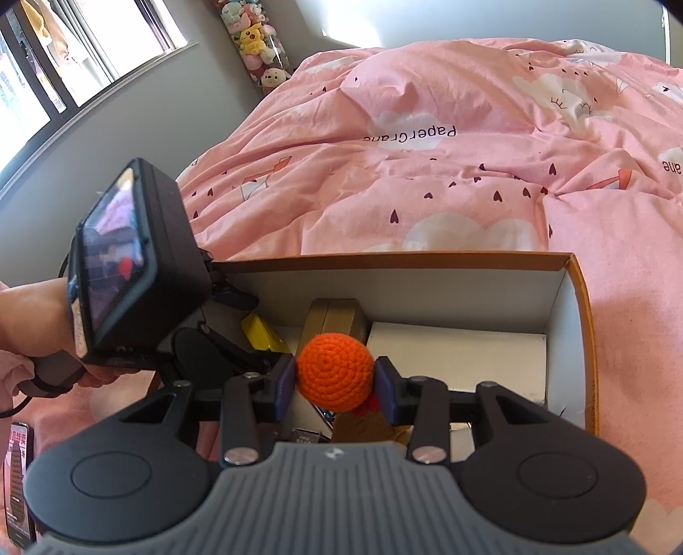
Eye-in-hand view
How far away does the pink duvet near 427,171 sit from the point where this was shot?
Estimated at 39.6cm.
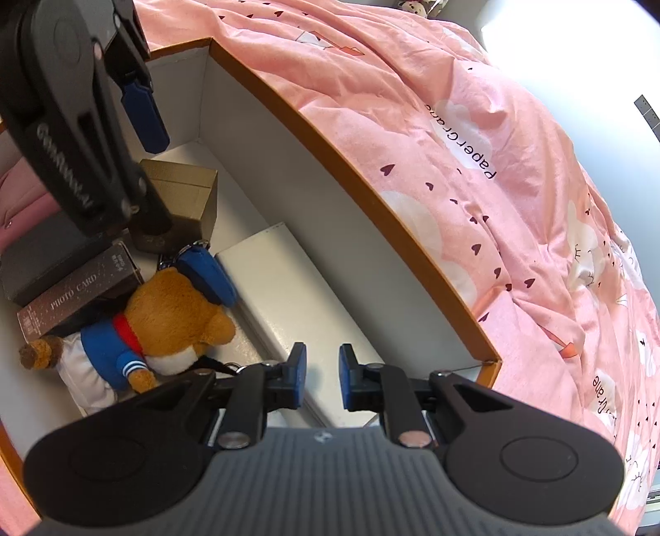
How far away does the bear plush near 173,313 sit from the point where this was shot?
Estimated at 15.2cm.
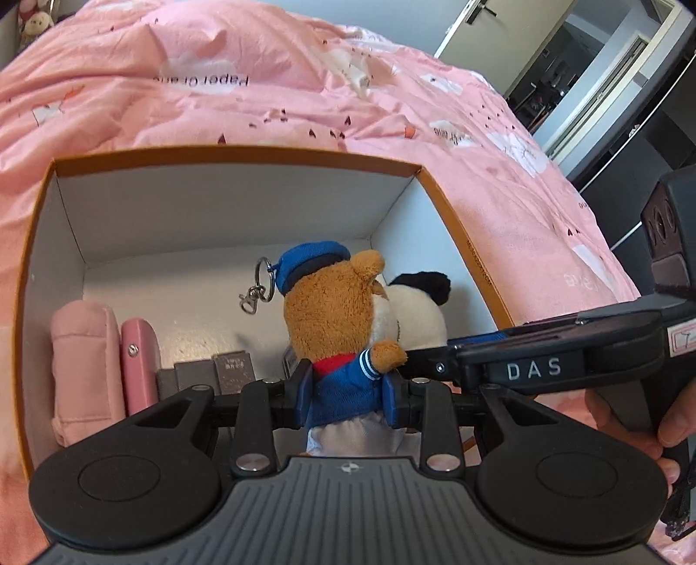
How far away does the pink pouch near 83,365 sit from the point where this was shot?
Estimated at 11.2cm.
